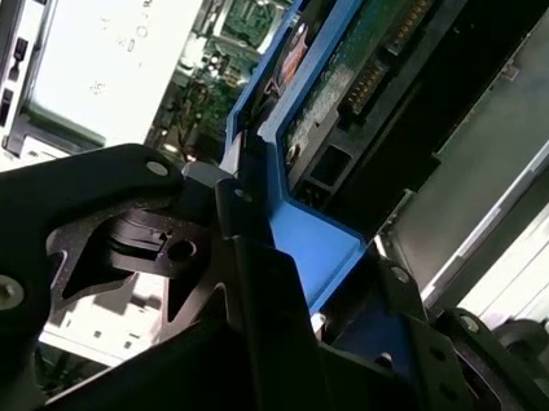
Taking the point at (184, 312) as the closer one, how much farther is the point at (503, 182)? Tell me briefly.
Approximately 0.258 meters.
Can you tell if the point at (242, 49) is more than 0.3 meters away from the camera?
yes
please estimate depth for the point at (501, 317)
Answer in a sentence.
The camera is 0.615 meters from the point at (501, 317).
